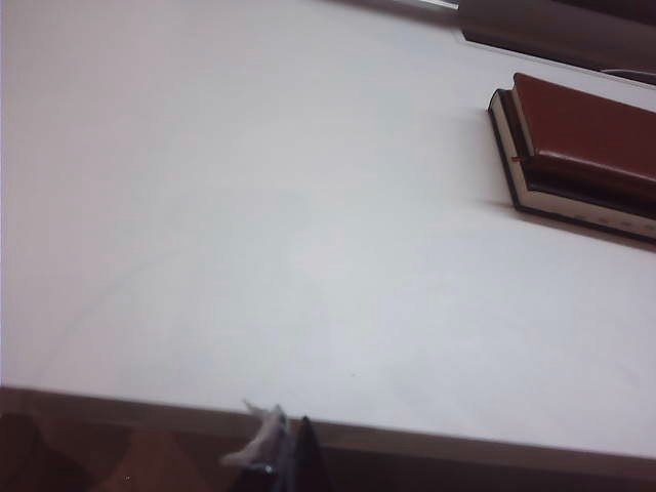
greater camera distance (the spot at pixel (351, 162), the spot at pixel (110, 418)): the spot at pixel (351, 162)
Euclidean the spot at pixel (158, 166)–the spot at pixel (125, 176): 0.023 m
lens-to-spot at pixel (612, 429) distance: 0.238 m
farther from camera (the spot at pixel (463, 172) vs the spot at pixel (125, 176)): the spot at pixel (463, 172)
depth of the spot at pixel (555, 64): 0.648 m
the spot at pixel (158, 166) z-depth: 0.315 m
